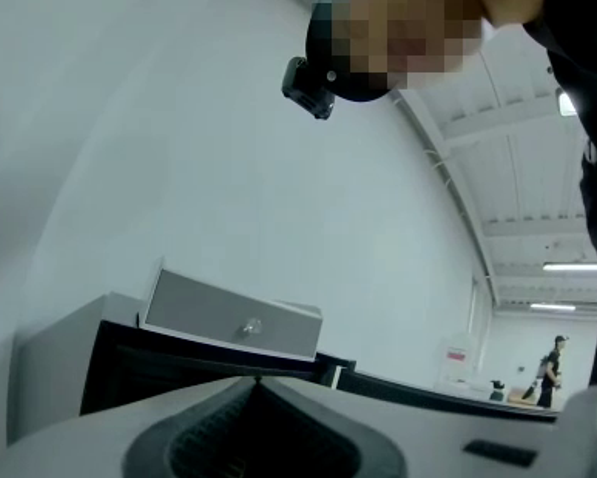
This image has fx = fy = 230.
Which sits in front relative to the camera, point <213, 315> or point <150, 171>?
Point <213, 315>.
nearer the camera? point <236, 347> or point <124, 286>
Point <236, 347>.
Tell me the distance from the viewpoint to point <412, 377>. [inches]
57.4 inches.
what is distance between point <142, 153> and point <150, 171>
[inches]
2.1 inches.
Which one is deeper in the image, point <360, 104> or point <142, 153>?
Point <360, 104>.
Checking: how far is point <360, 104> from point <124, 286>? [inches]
54.7 inches.
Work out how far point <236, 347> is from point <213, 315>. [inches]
2.0 inches.
